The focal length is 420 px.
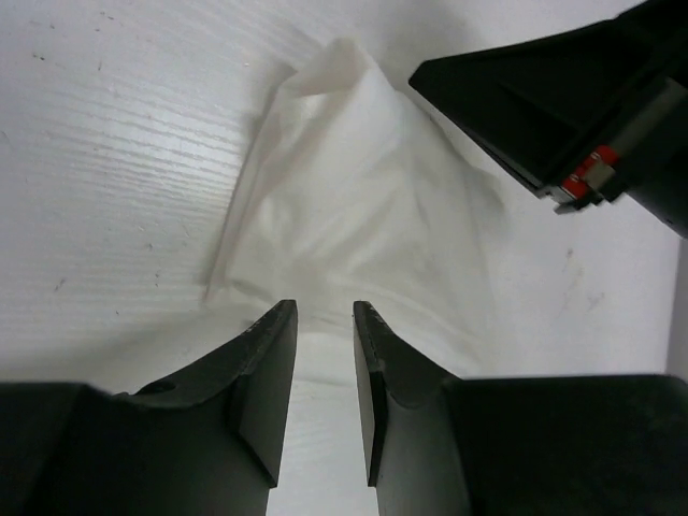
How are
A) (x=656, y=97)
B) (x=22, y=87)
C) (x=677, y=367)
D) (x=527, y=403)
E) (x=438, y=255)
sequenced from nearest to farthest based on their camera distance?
1. (x=527, y=403)
2. (x=22, y=87)
3. (x=656, y=97)
4. (x=438, y=255)
5. (x=677, y=367)

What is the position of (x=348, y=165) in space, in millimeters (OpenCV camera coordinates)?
(6, -47, 200)

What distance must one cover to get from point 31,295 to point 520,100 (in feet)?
0.639

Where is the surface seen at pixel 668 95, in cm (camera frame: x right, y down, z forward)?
(11.5, -5.8, 14.4)

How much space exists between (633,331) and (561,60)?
45.4cm

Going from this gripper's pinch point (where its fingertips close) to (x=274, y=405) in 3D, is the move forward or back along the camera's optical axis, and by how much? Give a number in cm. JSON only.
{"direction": "back", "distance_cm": 4.4}

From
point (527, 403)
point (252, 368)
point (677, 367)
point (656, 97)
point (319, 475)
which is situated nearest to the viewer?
point (527, 403)

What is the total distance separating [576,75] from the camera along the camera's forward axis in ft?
0.553

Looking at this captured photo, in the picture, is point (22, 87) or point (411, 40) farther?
point (411, 40)

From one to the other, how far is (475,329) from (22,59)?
26.4cm

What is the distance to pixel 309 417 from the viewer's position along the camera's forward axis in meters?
0.196

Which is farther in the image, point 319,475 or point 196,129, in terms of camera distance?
point 319,475

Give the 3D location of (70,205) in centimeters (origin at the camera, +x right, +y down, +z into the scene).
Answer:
(-8.4, -1.8, 13.1)

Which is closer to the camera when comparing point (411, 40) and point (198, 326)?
point (198, 326)

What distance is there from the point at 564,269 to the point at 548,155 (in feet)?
0.743

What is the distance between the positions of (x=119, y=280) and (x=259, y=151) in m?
0.073

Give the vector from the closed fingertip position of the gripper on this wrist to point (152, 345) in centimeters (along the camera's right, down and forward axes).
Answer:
(-6.1, 1.3, 0.0)

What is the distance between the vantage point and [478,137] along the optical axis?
18.2 cm

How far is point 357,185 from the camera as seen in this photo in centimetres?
20.4

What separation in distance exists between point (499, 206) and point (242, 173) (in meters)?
0.192

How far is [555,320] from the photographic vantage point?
0.357 meters

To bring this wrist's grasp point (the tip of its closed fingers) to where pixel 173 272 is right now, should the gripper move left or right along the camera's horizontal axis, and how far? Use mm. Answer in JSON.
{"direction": "left", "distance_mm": 54}

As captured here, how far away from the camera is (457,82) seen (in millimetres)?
187

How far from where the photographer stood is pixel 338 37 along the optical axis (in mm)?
191

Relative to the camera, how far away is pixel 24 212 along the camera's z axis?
0.405 feet

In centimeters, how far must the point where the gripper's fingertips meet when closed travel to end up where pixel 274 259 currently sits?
4.0

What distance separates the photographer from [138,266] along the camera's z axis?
0.145 m
